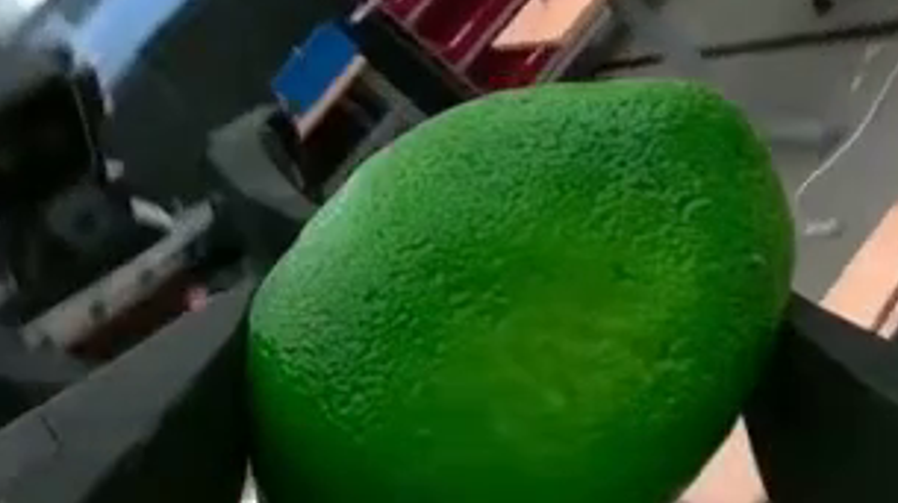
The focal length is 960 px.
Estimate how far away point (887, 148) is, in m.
2.319
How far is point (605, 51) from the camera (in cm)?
455.1
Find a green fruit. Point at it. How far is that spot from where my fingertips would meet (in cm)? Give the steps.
Where the fingertips would meet: pixel (491, 326), depth ≈ 10.9 cm
Green fruit: pixel (522, 301), depth ≈ 8.8 cm
Forward = object depth - fingertip depth = 8.8 - 10.9 = -2.1 cm
Right of the fingertips ≈ 0.1 cm
Down from the fingertips ≈ -0.6 cm
Straight-line distance = √(forward² + right² + down²) = √((-2.1)² + 0.1² + (-0.6)²) = 2.2 cm
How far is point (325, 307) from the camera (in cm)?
9.1
